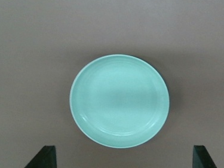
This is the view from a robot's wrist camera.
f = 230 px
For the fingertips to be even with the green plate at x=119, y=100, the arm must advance 0.315 m.
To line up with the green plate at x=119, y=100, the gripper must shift left.
